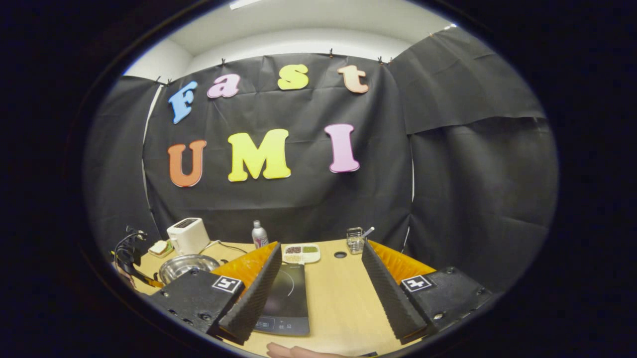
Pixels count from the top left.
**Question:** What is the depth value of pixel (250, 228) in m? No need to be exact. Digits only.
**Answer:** 0.83

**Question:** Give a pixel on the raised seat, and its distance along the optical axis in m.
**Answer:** Raised seat not visible

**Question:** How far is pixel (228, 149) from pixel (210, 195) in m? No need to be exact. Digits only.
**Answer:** 0.32

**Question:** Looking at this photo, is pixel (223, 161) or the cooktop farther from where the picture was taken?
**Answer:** pixel (223, 161)

